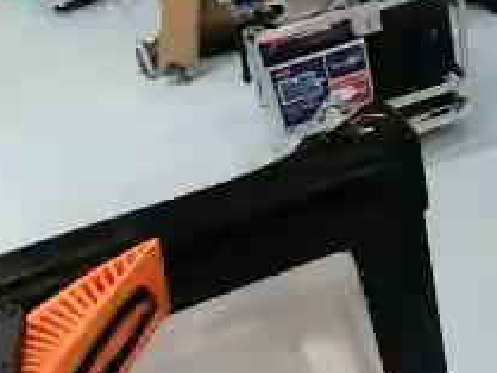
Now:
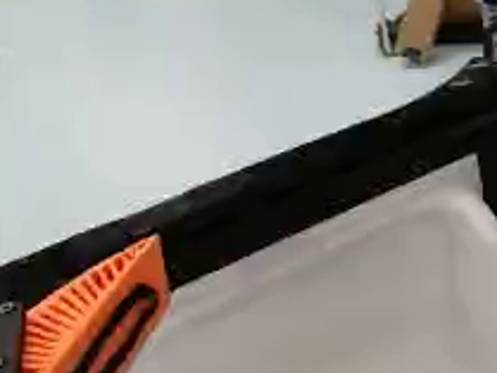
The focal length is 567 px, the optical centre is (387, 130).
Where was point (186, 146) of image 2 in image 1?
out of view
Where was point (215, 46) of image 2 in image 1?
out of view
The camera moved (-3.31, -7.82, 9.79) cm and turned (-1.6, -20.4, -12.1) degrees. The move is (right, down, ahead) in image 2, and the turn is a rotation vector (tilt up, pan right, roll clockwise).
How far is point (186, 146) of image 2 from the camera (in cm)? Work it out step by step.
Match in image 1: out of view, so can't triangulate
Depth: about 195.4 cm
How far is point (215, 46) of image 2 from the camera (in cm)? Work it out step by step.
Match in image 1: out of view, so can't triangulate
Depth: about 277.3 cm
